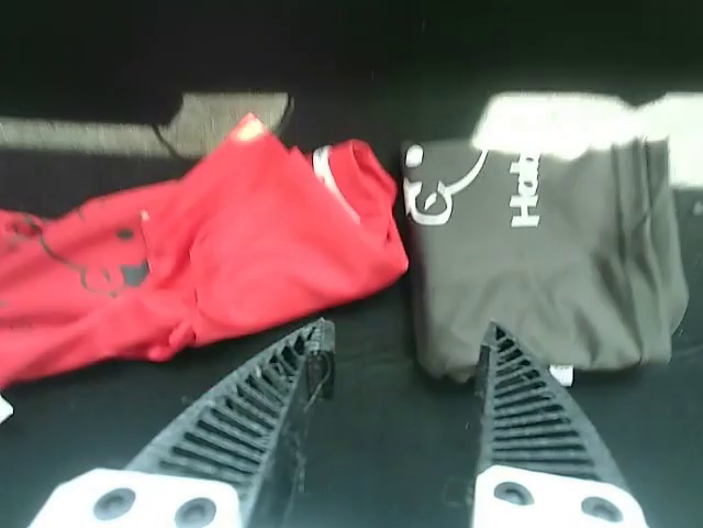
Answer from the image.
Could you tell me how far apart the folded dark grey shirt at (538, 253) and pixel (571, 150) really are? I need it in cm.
~9.0 cm
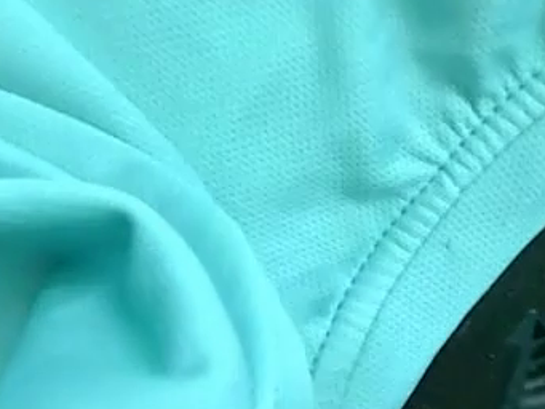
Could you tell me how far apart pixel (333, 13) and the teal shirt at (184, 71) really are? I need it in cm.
~2.8 cm
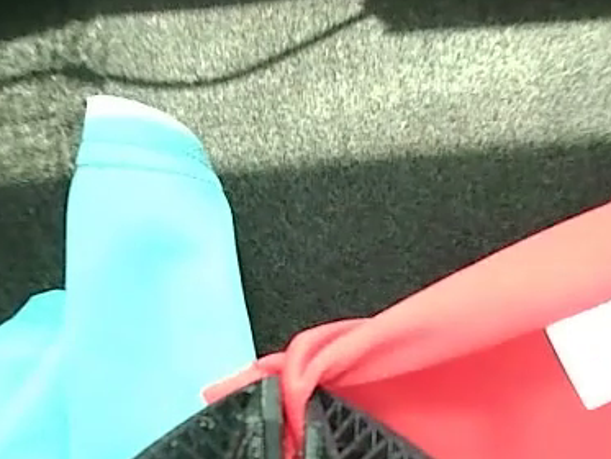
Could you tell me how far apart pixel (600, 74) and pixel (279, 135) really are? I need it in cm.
~11.1 cm
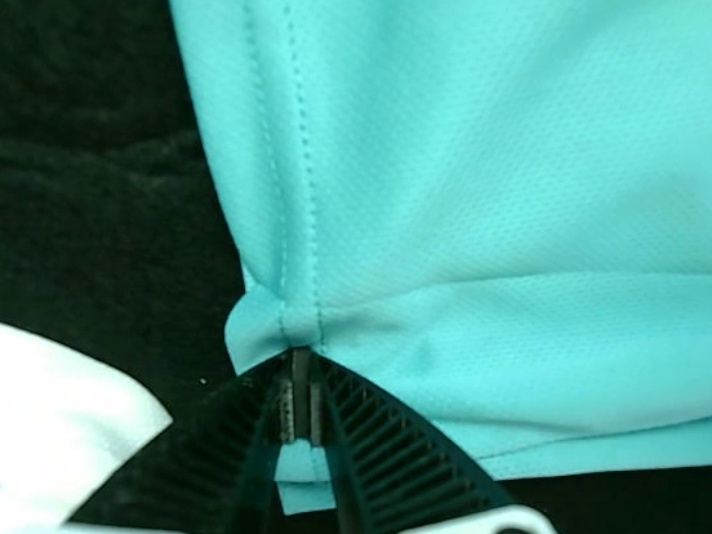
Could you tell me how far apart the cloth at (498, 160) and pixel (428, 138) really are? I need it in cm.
~1.5 cm
